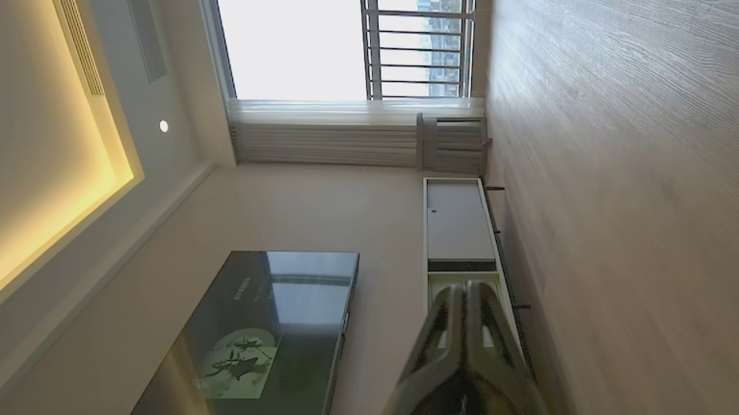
<question>how far away is the TV near <251, 347> from the camera in this shot
A. 1.24 metres
B. 2.12 metres</question>
<answer>B</answer>
<question>how far away is the low white cabinet near <456, 222> from the camera in this shot
A. 2.37 metres
B. 3.61 metres</question>
<answer>A</answer>
<question>how far away is point <40, 346> from the camera in this shot
A. 4.73 metres
B. 1.25 metres
C. 2.43 metres</question>
<answer>C</answer>
<question>how far away is point <13, 8> from the camera in this shot
A. 3.07 metres
B. 2.13 metres</question>
<answer>A</answer>
